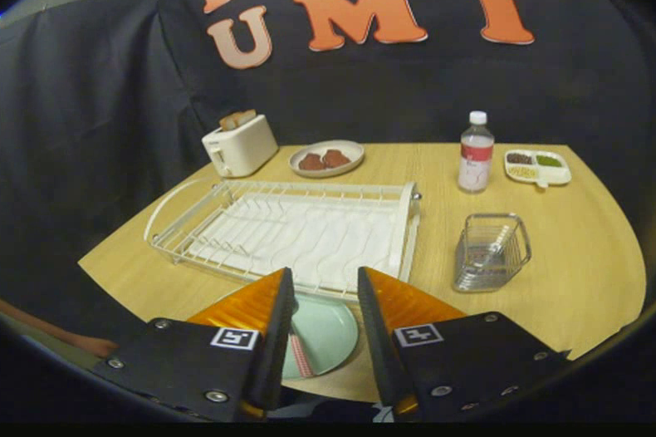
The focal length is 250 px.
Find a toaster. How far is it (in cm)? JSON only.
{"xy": [238, 144], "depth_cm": 63.7}
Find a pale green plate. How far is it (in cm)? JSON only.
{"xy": [326, 336], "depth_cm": 24.4}
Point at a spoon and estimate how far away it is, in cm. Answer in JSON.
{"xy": [301, 355], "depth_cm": 22.8}
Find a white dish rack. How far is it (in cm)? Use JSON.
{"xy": [290, 230], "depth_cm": 44.9}
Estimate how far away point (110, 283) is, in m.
0.387
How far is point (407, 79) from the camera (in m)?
0.591
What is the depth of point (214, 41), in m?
0.754
